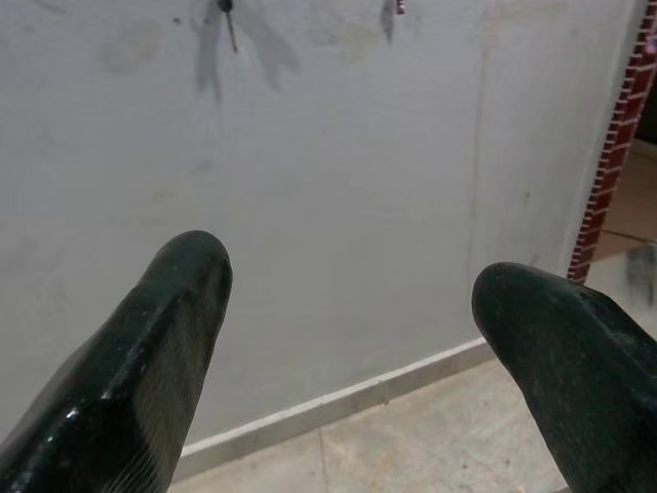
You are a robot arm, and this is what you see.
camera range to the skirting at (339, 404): 969mm.
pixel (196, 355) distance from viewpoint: 80mm.
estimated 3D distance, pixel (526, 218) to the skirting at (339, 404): 591mm.
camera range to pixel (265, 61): 564mm.
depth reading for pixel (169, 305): 70mm.
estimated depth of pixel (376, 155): 701mm.
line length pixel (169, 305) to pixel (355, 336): 845mm.
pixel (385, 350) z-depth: 951mm.
